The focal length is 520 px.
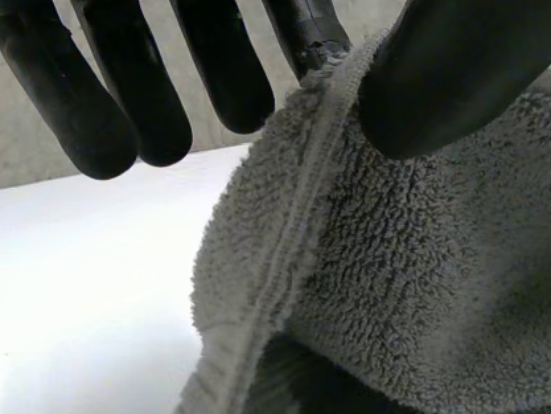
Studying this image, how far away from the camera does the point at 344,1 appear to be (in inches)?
28.37

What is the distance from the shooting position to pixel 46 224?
1.687 feet

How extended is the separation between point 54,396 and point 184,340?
0.250 feet

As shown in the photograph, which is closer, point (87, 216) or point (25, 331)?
point (25, 331)

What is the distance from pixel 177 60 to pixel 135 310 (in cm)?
41.1

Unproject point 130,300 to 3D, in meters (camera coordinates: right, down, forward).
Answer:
(-0.101, 0.065, 0.362)

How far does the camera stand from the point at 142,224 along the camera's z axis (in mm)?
493

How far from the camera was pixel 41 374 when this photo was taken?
29.4 centimetres

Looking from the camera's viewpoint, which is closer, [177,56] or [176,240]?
[176,240]

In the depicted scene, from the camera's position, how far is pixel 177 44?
658 millimetres

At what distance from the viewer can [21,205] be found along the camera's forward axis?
57.3 cm

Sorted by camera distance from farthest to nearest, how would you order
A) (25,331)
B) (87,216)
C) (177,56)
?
(177,56) → (87,216) → (25,331)

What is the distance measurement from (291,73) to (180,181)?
0.24 m

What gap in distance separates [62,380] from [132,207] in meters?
0.27

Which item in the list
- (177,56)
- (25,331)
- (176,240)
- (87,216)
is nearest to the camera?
(25,331)

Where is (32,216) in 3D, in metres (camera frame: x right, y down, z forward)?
(-0.257, 0.010, 0.538)

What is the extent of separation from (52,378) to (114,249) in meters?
0.16

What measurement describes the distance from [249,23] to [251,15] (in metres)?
0.01

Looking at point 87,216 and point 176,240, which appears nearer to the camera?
point 176,240

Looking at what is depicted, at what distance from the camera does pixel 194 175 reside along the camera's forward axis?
62.2 cm

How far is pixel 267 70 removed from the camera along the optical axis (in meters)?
0.71

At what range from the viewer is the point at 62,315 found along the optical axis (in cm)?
35.2

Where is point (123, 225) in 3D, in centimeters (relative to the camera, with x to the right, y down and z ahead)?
(-14.6, 1.7, 49.3)
